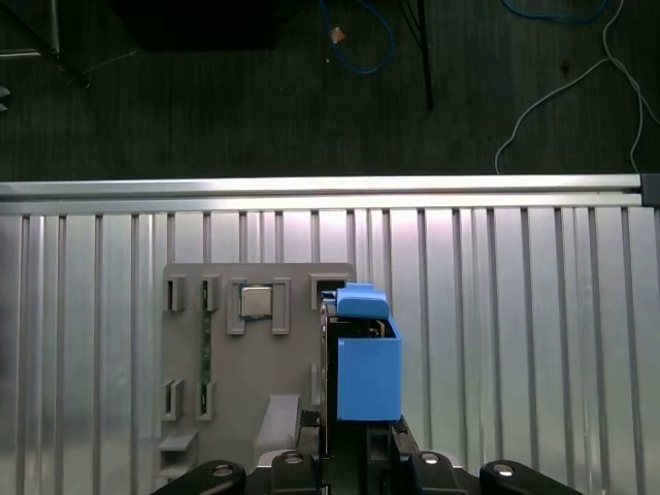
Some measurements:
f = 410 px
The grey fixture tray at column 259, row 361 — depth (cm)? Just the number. 43.2
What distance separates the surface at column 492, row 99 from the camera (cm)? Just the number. 130.8
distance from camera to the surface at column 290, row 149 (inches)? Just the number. 49.6
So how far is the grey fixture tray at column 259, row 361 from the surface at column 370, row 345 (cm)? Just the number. 33.4
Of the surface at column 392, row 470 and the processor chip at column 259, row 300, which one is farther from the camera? processor chip at column 259, row 300
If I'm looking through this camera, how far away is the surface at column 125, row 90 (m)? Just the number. 1.253
